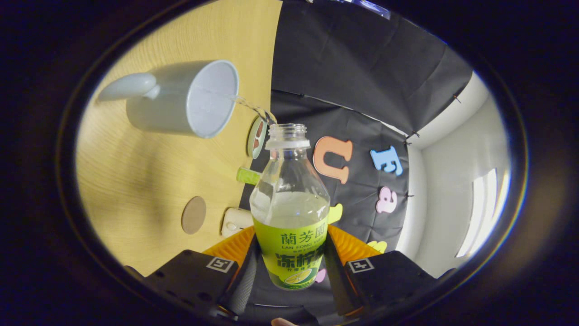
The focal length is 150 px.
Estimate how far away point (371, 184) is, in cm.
94.8
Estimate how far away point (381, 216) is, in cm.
91.1
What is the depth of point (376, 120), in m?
1.064
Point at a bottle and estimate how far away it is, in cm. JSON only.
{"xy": [290, 197], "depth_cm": 9.6}
